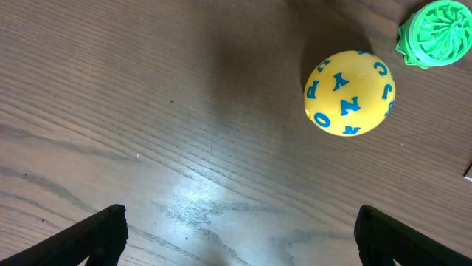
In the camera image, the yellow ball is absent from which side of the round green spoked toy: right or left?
Right.
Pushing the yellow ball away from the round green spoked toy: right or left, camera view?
Left.
